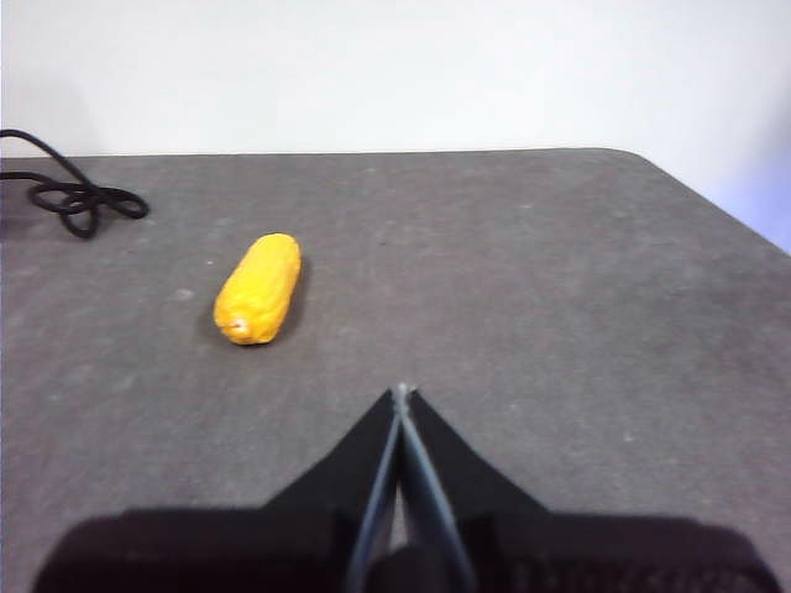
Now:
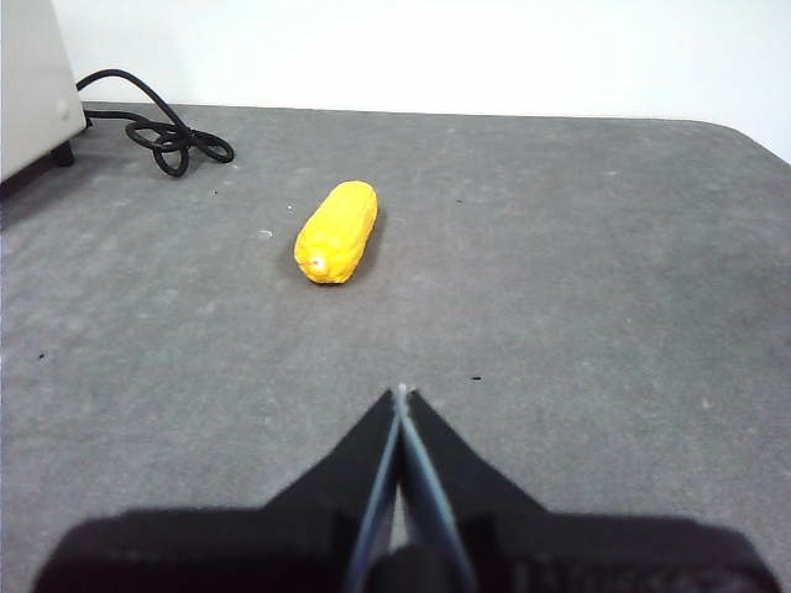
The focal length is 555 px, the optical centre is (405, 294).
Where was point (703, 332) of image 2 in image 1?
[620, 363]
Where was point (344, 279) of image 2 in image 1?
[269, 339]
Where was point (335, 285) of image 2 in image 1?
[260, 346]
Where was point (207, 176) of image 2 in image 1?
[119, 234]
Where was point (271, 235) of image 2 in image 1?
[191, 295]
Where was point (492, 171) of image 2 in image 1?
[414, 210]
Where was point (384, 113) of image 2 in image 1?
[305, 155]
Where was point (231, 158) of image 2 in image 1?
[145, 213]
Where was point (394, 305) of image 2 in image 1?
[323, 362]
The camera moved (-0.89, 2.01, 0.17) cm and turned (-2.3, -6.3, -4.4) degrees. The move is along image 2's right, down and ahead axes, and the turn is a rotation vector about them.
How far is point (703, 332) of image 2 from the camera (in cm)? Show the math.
Same point in image 1: (620, 363)
Lens distortion: small
Corrected for the turn = (620, 363) rotated by (2.3, 6.3, 4.4) degrees = (687, 363)
Shift in y = 363 - 332 = 31 px
Pixels from centre = 363 - 294 = 69 px
Depth = (focal length * move down - pixels from centre * move ahead) / shift = (555 * 2.01 - 69 * 0.17) / 31 = (1115.55 - 11.73) / 31 = 1103.82 / 31 = 35.6 cm
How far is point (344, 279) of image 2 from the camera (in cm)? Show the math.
Same point in image 1: (269, 339)
Lens distortion: small
Corrected for the turn = (269, 339) rotated by (2.3, 6.3, 4.4) degrees = (330, 308)
Shift in y = 308 - 279 = 29 px
Pixels from centre = 308 - 294 = 14 px
Depth = (focal length * move down - pixels from centre * move ahead) / shift = (555 * 2.01 - 14 * 0.17) / 29 = (1115.55 - 2.38) / 29 = 1113.17 / 29 = 38.4 cm
